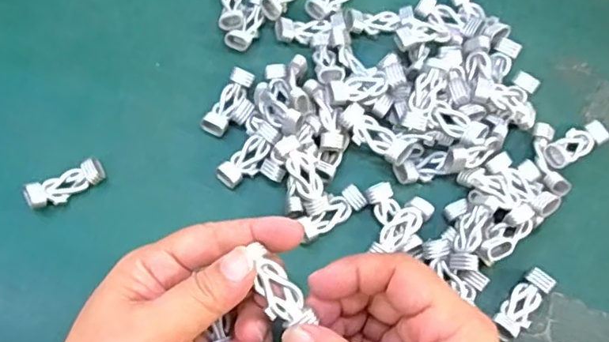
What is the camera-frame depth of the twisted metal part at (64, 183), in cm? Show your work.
Edges: (26, 202), (104, 169)
True size across the line of sight ≈ 4.9 cm
Size in pixels = √((104 - 26)² + (202 - 169)²) = 85 px
Focal length ≈ 570 px
Distance from the camera = focal length × true size / size in pixels = 570 × 4.9 / 85 = 32.9 cm
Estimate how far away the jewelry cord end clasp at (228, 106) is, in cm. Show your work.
Edges: (252, 74), (213, 136)
True size across the line of sight ≈ 4.4 cm
Size in pixels = √((252 - 213)² + (136 - 74)²) = 73 px
Distance from the camera = focal length × true size / size in pixels = 570 × 4.4 / 73 = 34.4 cm
